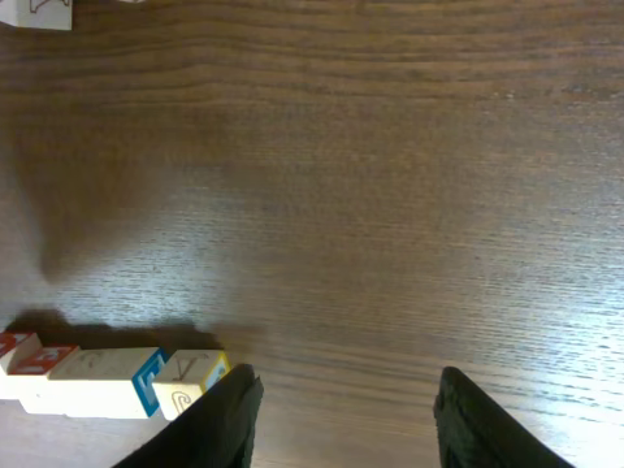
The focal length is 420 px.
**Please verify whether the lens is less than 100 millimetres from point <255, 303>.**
no

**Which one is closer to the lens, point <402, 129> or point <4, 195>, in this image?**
point <402, 129>

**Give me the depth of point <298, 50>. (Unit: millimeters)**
178 millimetres

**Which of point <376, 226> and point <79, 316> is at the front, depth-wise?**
point <376, 226>

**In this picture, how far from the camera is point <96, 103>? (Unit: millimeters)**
213 millimetres

